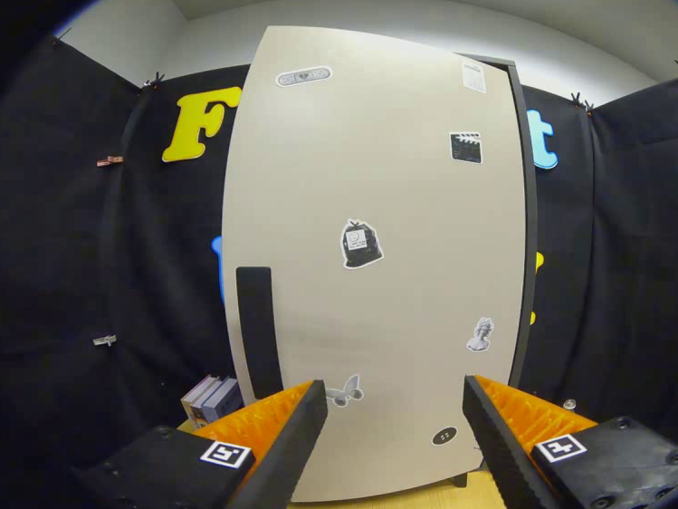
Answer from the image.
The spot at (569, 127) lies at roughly 82cm from the camera.
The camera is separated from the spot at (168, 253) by 80cm.
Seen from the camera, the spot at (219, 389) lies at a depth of 52cm.
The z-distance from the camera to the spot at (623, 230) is 69cm.
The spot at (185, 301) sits 80cm from the camera.
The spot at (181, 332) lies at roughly 80cm from the camera.
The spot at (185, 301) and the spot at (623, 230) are 149cm apart.
